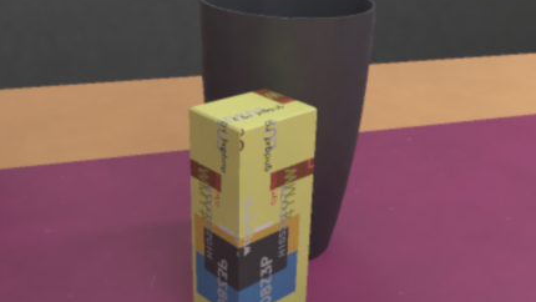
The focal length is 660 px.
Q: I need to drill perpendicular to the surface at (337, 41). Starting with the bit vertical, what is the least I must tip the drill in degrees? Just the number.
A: 90
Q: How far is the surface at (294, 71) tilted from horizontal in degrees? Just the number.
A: 88
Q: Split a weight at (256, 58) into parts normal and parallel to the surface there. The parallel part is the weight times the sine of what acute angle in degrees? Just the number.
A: 89
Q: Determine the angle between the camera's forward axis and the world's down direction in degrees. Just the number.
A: 66
